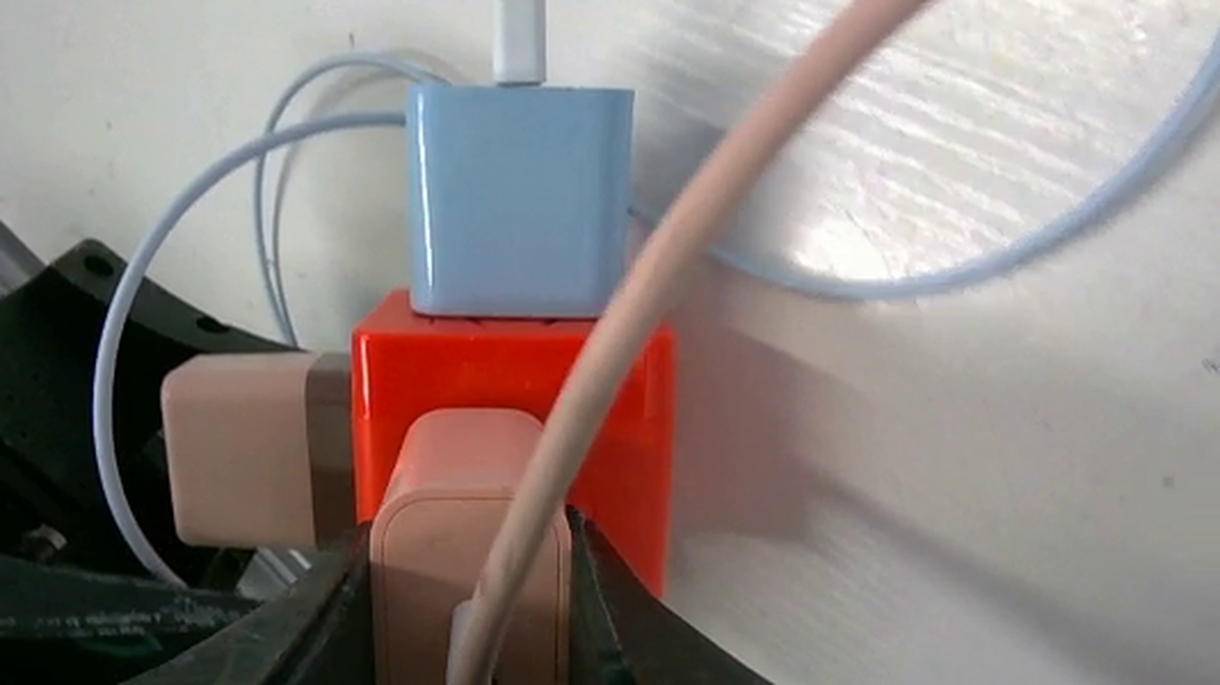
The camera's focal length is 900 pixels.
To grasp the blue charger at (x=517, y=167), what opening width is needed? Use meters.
It's about 0.04 m across.
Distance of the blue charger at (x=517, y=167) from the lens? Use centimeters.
It's roughly 16 cm from the lens.
